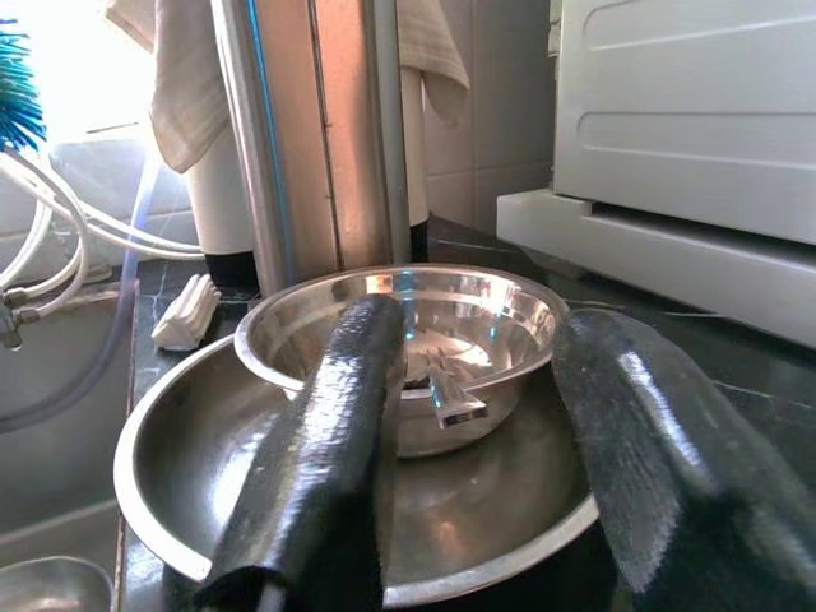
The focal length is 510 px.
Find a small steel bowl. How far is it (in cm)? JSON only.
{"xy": [52, 583], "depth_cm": 42.0}
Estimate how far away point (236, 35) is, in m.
0.284
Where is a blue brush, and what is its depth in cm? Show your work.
Location: (21, 114)
Edges: (22, 35), (22, 147)
Span in the image = 147 − 35 = 112 px
True span ≈ 7.2 cm
Depth = focal length × true span / span in the image = 510 × 7.2 / 112 = 32.8 cm
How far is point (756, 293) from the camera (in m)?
0.356
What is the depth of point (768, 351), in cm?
29.6
